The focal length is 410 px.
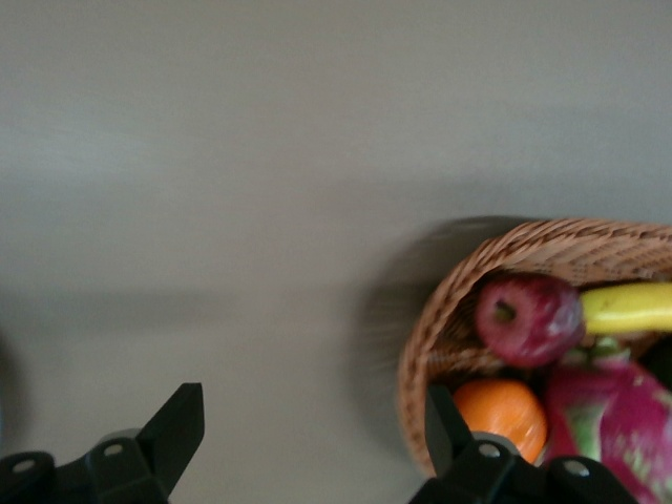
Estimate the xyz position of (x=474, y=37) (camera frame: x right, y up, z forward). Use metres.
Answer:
(0.104, 0.169, 0.311)

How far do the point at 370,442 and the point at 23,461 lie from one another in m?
0.307

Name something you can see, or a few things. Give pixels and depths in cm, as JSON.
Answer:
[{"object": "apple", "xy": [527, 319], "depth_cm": 28.0}, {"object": "banana", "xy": [630, 307], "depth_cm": 31.8}]

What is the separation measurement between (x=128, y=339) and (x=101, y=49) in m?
0.211

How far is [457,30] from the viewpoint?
0.308 meters

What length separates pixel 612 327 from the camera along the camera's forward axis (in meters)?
0.320

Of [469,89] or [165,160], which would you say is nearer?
[165,160]

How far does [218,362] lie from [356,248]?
5.73 inches

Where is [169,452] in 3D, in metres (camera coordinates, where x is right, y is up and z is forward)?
(-0.051, -0.059, 0.122)

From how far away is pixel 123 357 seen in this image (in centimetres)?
31.9

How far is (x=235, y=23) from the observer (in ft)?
0.939

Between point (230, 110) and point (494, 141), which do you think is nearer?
point (230, 110)

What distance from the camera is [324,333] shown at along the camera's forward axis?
0.338m

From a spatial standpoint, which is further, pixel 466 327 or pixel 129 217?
pixel 466 327

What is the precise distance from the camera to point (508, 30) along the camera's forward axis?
31.4 centimetres

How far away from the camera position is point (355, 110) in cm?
30.9

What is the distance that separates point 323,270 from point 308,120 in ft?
0.382

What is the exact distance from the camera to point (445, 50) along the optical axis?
0.310 metres
